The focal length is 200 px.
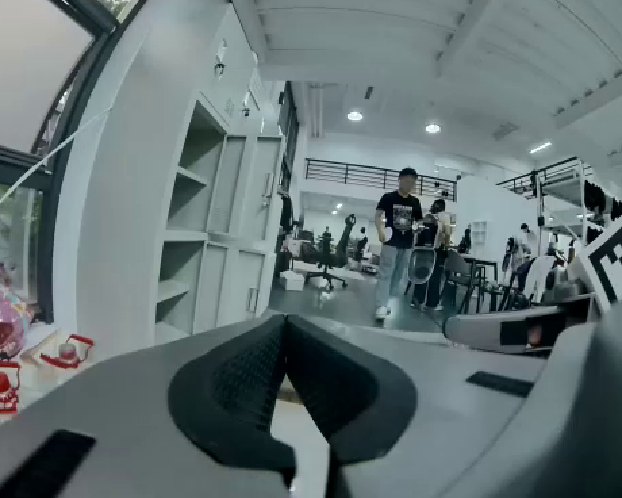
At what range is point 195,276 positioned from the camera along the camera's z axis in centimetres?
81.5

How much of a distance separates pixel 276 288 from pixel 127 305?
237.9 centimetres

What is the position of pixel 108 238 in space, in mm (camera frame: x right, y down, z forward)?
(-683, -9, 504)

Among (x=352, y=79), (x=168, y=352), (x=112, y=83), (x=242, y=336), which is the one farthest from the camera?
(x=352, y=79)

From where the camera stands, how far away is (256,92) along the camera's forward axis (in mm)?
929

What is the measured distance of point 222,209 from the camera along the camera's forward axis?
78.2 cm

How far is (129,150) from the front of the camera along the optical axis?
48.4 cm

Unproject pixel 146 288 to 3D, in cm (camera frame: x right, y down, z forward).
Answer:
(-48.5, 13.7, 50.3)

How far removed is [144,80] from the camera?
0.467m

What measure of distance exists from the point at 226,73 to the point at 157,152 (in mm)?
456

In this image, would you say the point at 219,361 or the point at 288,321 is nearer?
the point at 219,361

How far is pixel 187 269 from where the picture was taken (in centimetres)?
81.7

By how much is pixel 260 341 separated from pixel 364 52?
2.714 metres

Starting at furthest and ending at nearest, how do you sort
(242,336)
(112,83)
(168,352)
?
1. (112,83)
2. (242,336)
3. (168,352)

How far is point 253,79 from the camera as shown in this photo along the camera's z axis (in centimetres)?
84.3

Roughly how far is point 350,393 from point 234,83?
1051 millimetres

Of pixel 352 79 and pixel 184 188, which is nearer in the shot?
pixel 184 188

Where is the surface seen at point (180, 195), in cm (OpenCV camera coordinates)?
(-59.4, -23.3, 79.5)

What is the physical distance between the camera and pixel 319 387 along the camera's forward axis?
0.288 ft

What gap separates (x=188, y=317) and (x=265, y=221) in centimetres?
57.2

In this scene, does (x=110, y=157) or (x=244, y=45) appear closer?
(x=110, y=157)

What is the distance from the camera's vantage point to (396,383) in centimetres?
6.1

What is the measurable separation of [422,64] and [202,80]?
2469 millimetres
